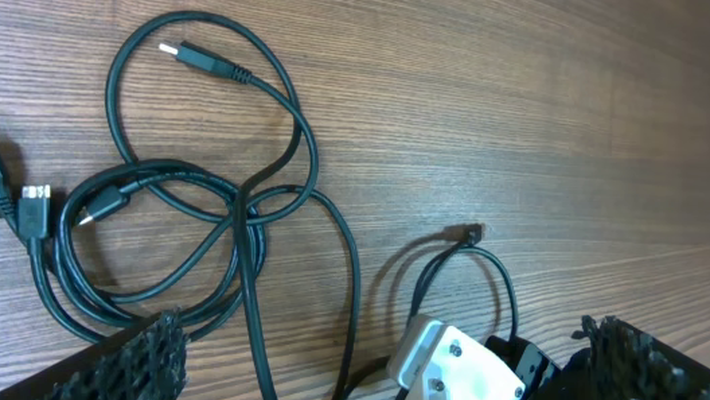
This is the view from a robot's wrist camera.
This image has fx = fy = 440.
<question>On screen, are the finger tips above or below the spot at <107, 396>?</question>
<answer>above</answer>
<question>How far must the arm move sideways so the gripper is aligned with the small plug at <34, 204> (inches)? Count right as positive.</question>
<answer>-7.1</answer>
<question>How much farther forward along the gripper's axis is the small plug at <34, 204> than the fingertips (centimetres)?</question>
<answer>11.6</answer>
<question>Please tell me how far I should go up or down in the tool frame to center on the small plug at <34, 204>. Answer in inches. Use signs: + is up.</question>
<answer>-1.2</answer>
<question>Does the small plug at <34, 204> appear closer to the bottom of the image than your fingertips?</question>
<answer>no</answer>
